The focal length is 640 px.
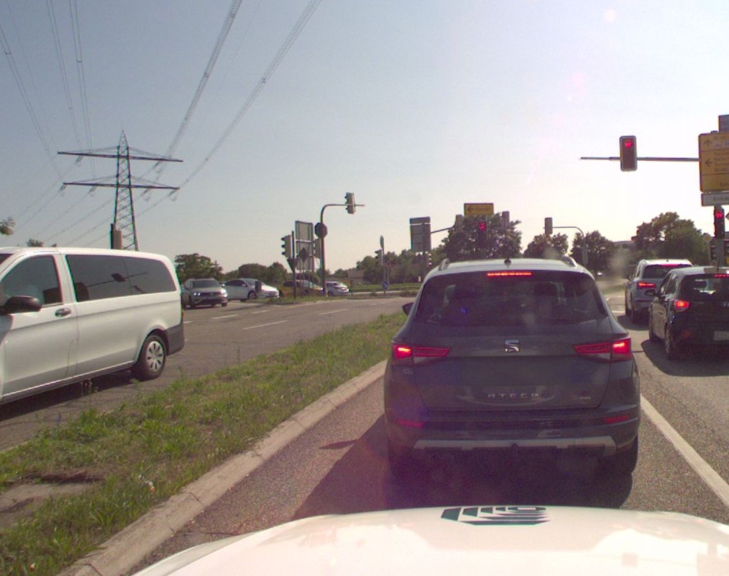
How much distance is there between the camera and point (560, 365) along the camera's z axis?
394 cm

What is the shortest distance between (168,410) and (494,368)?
372 cm

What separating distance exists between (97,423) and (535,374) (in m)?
4.03

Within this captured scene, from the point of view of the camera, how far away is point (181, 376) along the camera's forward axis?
10022 mm

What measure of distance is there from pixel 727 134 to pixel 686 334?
16632mm

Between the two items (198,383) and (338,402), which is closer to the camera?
(338,402)

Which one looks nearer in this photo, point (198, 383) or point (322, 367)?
point (198, 383)

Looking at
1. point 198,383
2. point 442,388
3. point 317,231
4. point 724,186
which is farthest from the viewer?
point 317,231

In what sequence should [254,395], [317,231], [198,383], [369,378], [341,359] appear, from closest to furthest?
[254,395] → [198,383] → [369,378] → [341,359] → [317,231]

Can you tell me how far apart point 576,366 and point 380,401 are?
3879 millimetres

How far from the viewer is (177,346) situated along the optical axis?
34.3 ft

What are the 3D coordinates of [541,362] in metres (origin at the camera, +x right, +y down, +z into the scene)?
(1.17, 0.48, 4.05)

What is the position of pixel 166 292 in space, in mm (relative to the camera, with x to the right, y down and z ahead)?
(-2795, 50, 10249)

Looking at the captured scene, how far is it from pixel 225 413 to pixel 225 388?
1288 millimetres

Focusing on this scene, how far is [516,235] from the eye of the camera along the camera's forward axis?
6854 centimetres

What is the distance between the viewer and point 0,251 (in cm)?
843

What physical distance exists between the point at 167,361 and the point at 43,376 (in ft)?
8.09

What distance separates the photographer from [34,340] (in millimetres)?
7691

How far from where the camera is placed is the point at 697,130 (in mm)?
22237

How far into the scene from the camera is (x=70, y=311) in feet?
27.0

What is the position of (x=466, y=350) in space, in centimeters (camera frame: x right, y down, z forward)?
(67, 39, 404)

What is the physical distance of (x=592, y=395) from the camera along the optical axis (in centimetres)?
402

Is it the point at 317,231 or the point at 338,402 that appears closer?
the point at 338,402
